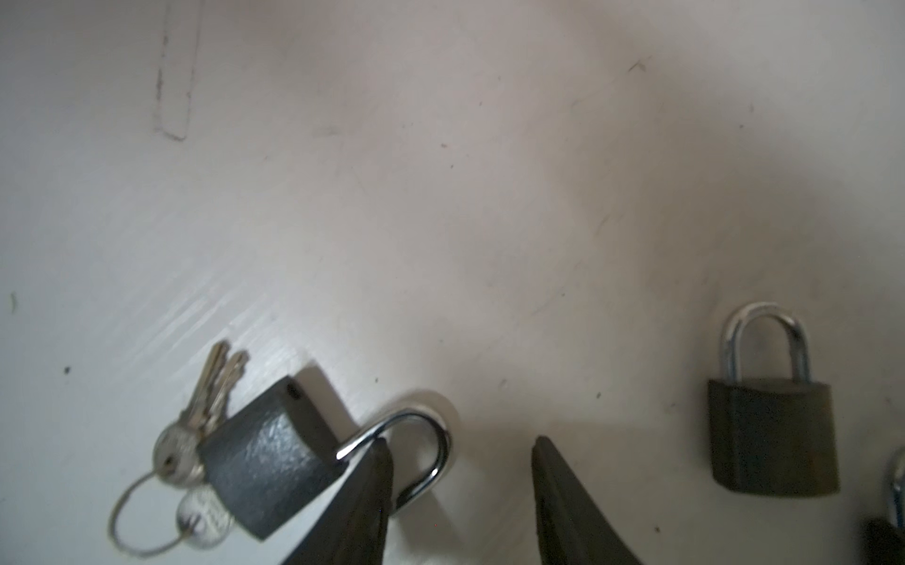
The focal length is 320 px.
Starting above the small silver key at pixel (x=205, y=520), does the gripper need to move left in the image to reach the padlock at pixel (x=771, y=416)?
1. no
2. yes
1.
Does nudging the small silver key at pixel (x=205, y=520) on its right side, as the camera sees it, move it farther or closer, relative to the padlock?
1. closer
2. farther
2.
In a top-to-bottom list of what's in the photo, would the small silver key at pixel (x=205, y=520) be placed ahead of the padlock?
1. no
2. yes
1.
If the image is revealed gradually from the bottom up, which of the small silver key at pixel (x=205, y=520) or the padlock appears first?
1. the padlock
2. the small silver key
2.
